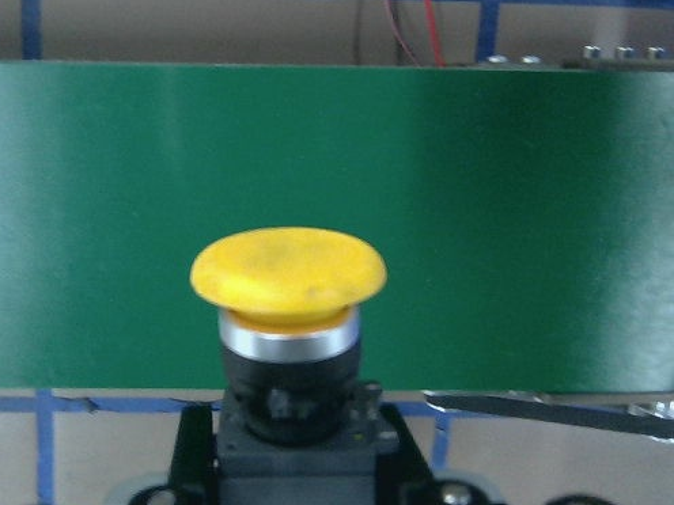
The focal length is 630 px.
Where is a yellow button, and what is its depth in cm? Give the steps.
Pixel: (286, 278)
Edge pixels: (192, 283), (386, 273)
Apparent size = √((386 − 192)² + (283 − 273)²) = 194 px
Actual size ≈ 4.3 cm
Depth = focal length × actual size / apparent size = 630 × 4.3 / 194 = 14.0 cm
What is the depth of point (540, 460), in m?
0.383
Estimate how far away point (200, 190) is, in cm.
27.1
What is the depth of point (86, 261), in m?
0.276
